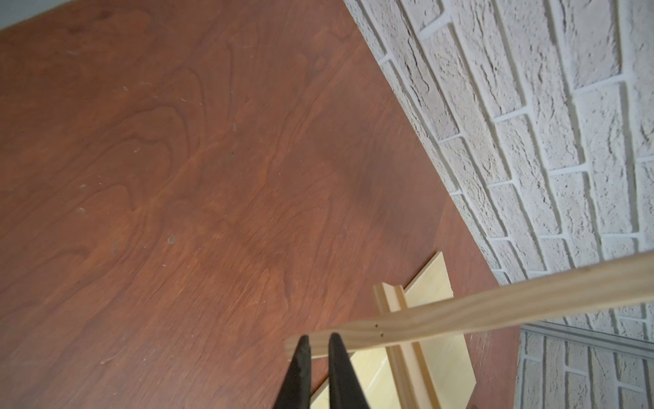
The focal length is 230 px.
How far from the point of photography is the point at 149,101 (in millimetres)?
188

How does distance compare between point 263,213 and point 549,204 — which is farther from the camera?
point 549,204

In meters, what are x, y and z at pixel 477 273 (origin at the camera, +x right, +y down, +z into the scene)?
(0.386, 0.146, 0.569)

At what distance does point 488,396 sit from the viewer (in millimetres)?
553

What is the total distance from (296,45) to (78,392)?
358 millimetres

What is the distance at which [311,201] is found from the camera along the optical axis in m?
0.28

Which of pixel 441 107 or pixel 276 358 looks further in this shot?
pixel 441 107

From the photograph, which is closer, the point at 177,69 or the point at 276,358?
the point at 177,69

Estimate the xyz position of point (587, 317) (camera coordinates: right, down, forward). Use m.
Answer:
(0.712, 0.266, 0.612)

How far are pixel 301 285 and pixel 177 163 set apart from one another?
0.17 m

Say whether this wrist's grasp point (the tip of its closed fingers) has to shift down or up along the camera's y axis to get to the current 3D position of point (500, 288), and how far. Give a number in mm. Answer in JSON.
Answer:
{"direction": "up", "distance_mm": 19}

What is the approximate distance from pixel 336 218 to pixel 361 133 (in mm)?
133

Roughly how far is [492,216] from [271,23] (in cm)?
55.8

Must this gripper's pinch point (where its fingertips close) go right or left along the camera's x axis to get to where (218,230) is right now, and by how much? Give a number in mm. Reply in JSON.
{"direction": "left", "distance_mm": 96}

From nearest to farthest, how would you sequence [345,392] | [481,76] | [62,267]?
[345,392], [62,267], [481,76]

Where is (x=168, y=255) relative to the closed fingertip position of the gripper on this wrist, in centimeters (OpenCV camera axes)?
(-12.6, -1.7, 9.3)

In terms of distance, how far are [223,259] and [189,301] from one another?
4.1 cm

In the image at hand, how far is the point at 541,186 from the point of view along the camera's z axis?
422 mm

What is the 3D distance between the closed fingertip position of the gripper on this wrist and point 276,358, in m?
0.18

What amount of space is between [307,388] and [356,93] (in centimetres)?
35.2

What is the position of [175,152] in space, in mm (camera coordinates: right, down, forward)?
(-126, -47, 197)

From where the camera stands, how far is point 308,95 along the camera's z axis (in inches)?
11.33

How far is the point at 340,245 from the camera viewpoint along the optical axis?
0.988 feet

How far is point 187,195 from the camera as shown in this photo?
0.655ft

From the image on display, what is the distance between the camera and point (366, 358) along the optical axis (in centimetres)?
31.5

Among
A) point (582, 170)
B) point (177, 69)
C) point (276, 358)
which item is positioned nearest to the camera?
point (177, 69)

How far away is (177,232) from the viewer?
0.19m
